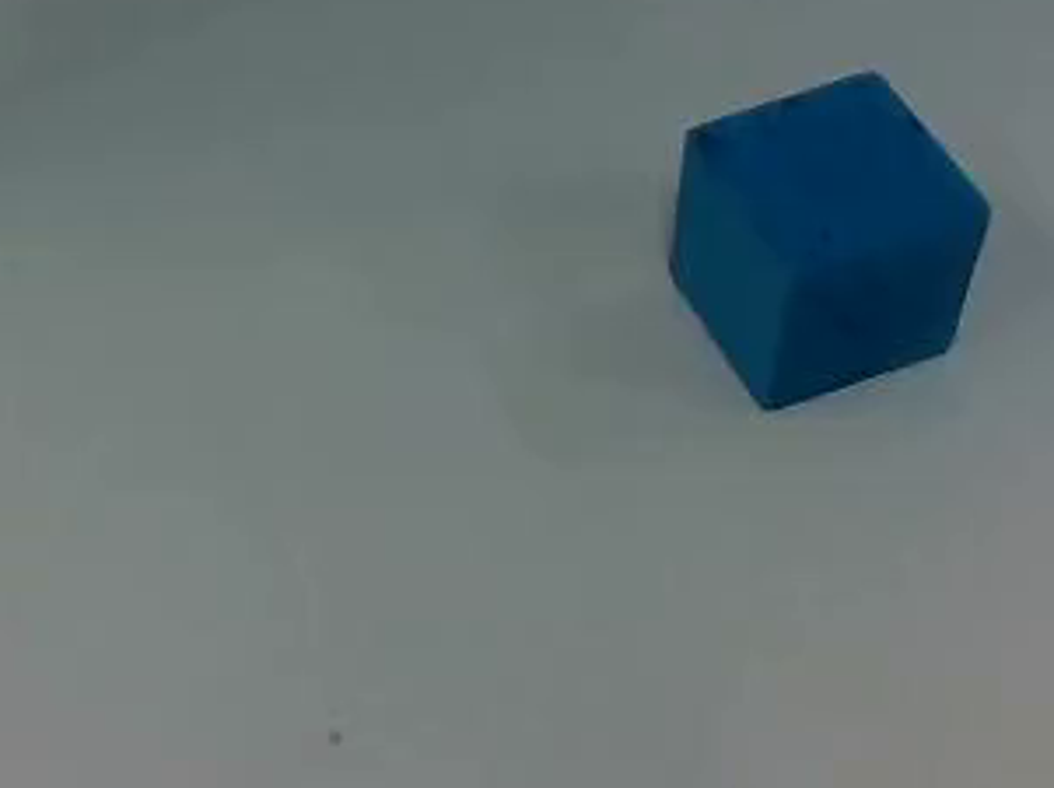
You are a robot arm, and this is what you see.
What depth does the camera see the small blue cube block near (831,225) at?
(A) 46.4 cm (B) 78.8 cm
A
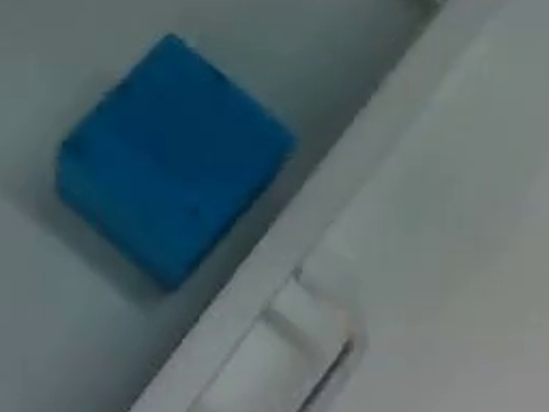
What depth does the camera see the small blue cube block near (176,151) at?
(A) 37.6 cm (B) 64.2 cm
A
